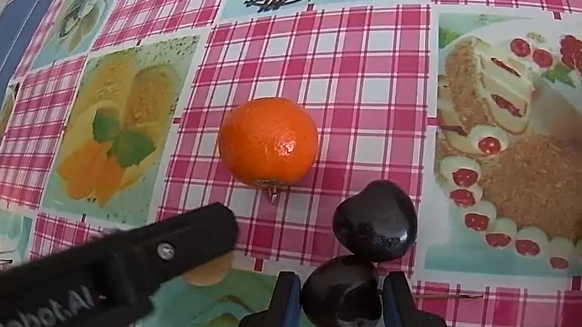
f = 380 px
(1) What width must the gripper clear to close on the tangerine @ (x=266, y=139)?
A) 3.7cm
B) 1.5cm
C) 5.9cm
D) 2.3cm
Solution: A
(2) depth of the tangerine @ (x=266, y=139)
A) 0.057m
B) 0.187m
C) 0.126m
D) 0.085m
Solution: C
